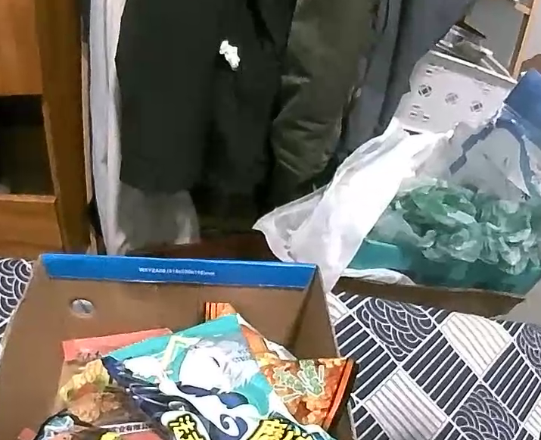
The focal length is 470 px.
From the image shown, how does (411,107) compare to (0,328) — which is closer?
(0,328)

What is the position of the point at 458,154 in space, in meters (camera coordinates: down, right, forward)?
(-0.116, 0.297, 0.697)

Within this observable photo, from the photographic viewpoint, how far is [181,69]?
1.809ft

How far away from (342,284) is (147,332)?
29.5 centimetres

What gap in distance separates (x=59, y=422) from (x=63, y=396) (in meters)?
0.13

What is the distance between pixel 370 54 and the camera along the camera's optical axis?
1.827ft

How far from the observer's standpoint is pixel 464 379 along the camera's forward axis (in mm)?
441

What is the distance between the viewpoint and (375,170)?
24.04 inches

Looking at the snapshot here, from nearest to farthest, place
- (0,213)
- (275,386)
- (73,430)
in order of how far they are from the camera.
(73,430)
(275,386)
(0,213)

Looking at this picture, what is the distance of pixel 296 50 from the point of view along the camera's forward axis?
54.0cm

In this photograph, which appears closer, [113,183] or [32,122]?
[113,183]

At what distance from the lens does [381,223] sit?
58.1 centimetres

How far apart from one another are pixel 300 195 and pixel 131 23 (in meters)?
0.32

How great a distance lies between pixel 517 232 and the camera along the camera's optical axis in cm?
57.3

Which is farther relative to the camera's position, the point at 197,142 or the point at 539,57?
the point at 539,57

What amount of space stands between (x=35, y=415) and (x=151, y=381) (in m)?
0.13

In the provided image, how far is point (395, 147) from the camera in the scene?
24.59 inches

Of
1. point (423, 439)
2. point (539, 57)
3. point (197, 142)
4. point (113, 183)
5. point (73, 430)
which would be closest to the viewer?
point (73, 430)

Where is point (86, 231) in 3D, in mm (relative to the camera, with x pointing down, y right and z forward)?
(13, -369, 890)

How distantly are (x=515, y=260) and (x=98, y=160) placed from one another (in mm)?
627

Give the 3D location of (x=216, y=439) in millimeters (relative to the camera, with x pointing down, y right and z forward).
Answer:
(119, -29, 231)

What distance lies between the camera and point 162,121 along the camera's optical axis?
57.7cm

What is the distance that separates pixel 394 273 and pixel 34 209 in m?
0.62
